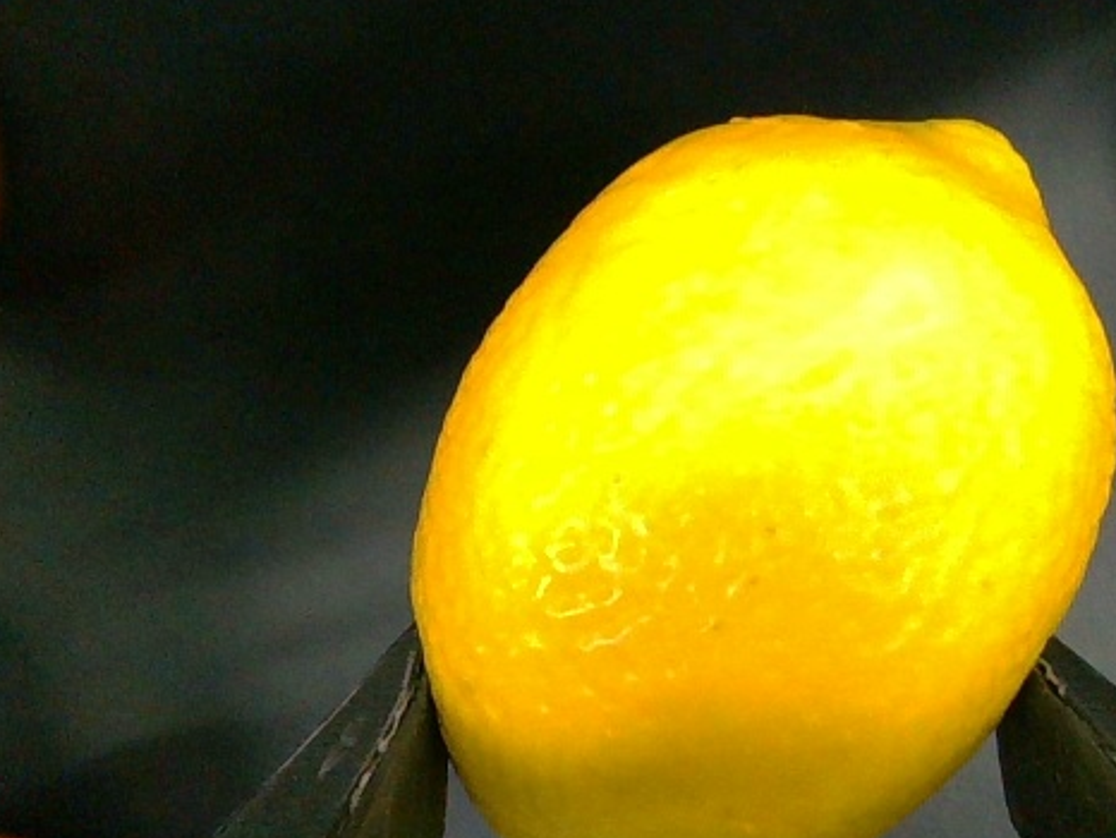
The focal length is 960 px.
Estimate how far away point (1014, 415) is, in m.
0.071
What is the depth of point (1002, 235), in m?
0.075
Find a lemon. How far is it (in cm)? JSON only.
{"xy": [767, 492], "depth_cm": 7.0}
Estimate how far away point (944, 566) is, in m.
0.072
